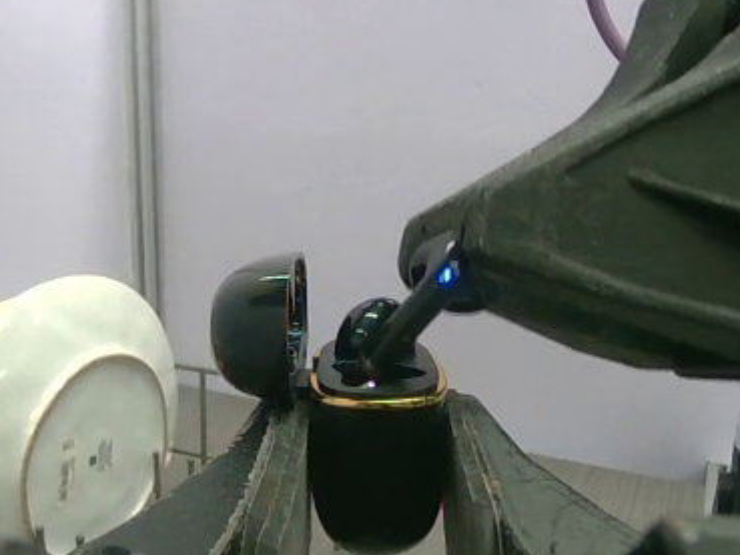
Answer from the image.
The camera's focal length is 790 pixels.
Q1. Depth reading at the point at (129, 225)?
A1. It's about 104.2 cm away.

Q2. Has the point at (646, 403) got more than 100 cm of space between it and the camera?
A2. No.

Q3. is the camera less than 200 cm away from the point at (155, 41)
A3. Yes.

